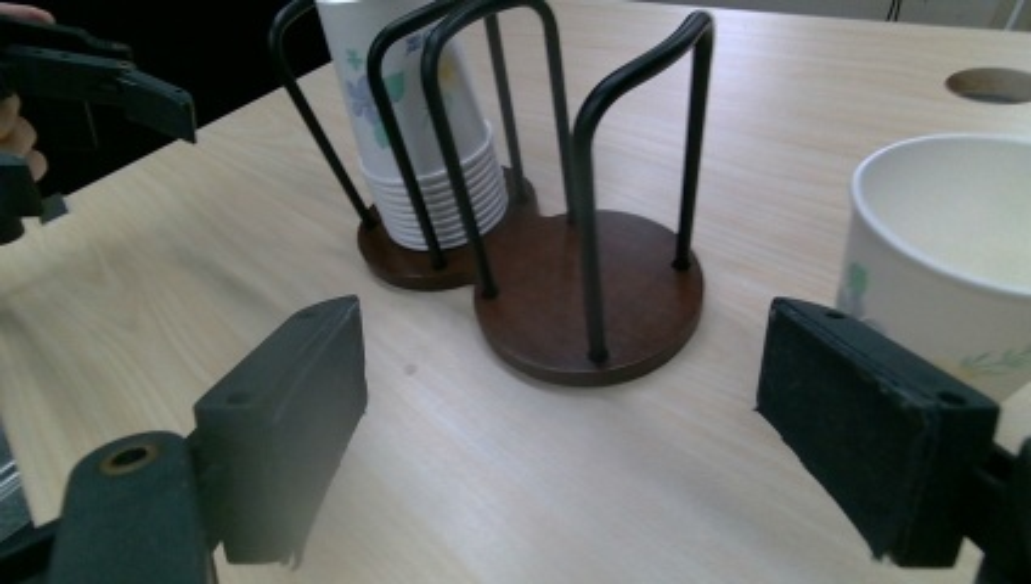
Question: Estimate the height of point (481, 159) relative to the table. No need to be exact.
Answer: 0.05 m

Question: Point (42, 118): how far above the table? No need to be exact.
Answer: 0.11 m

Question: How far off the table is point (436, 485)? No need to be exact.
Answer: 0.00 m

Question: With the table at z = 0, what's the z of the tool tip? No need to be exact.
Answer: 0.10 m

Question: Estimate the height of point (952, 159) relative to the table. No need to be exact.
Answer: 0.07 m

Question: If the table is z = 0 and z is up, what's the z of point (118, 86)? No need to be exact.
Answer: 0.12 m

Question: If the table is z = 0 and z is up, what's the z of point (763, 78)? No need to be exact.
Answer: 0.00 m

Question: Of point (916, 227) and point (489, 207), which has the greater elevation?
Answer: point (916, 227)

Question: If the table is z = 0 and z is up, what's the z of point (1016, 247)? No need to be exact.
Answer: 0.04 m

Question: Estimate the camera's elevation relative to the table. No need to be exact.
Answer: 0.19 m

